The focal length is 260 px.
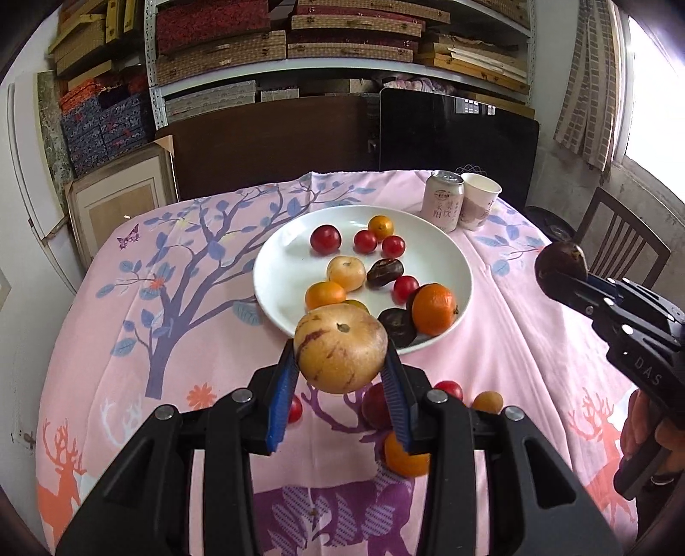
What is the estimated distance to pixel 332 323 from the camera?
0.103m

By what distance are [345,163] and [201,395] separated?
3.474 feet

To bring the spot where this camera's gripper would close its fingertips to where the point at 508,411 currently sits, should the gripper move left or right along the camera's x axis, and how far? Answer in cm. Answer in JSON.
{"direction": "right", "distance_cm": 5.3}

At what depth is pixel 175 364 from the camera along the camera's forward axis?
0.757ft

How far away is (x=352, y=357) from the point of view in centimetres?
9.5

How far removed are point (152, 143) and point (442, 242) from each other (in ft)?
3.599

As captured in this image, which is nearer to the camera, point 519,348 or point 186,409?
point 186,409

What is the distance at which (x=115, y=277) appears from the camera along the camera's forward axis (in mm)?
319

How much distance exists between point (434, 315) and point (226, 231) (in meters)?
0.349

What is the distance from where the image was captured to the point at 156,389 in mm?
207

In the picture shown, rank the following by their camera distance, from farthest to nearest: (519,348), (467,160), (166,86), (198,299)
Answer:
(467,160), (166,86), (198,299), (519,348)

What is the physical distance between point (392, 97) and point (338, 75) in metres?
0.306

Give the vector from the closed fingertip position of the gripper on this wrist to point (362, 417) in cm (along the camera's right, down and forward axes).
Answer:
(2.1, 8.1, 7.3)

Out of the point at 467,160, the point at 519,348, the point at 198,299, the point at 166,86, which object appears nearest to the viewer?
the point at 519,348

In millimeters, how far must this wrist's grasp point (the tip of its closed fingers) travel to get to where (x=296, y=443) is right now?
118

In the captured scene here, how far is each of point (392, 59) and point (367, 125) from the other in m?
0.337

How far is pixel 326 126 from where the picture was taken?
939 millimetres

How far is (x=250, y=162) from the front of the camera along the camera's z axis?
0.958m

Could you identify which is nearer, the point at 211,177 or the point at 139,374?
the point at 139,374

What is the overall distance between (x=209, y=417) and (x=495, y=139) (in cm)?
142.7

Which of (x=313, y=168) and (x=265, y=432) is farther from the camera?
(x=313, y=168)

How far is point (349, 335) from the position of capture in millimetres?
101

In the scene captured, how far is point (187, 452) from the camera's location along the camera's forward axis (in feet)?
0.197

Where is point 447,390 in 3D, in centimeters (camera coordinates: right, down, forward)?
(9.1, 9.1, 19.4)

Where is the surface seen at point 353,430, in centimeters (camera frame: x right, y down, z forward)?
(1.2, 12.4, 19.5)

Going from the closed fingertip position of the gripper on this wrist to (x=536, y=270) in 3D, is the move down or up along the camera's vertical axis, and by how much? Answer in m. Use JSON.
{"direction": "up", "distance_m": 0.042}

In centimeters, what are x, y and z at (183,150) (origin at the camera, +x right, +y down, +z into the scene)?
(-63.1, -53.5, 84.3)
